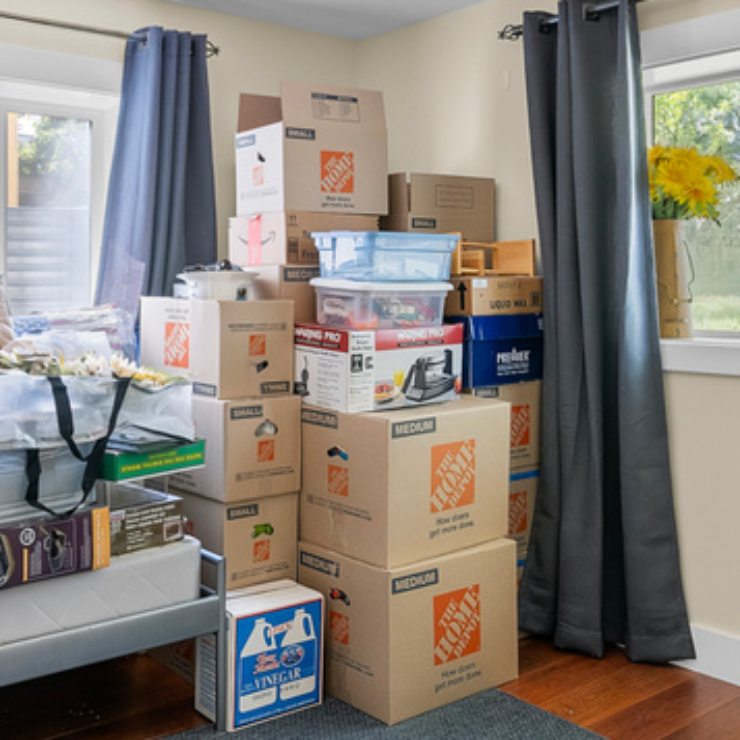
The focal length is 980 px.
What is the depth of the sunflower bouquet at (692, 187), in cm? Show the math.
Edges: (648, 179), (737, 179)
Actual span ≈ 29.3 cm
Span in pixels = 737 - 648 = 89 px
Distance from the camera = focal length × actual span / span in pixels = 980 × 29.3 / 89 = 322.6 cm
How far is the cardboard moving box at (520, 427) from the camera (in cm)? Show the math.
Edges: (512, 383), (512, 473)
Actual span ≈ 32.5 cm
Span in pixels = 473 - 383 = 90 px
Distance from the camera = focal length × actual span / span in pixels = 980 × 32.5 / 90 = 353.9 cm
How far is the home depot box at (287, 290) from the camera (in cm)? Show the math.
Edges: (254, 272), (318, 272)
Actual span ≈ 22.3 cm
Span in pixels = 318 - 254 = 64 px
Distance from the camera = focal length × actual span / span in pixels = 980 × 22.3 / 64 = 341.5 cm
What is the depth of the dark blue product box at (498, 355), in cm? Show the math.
Edges: (465, 349), (543, 349)
Actual span ≈ 27.5 cm
Span in pixels = 543 - 465 = 78 px
Distance from the camera = focal length × actual span / span in pixels = 980 × 27.5 / 78 = 345.5 cm
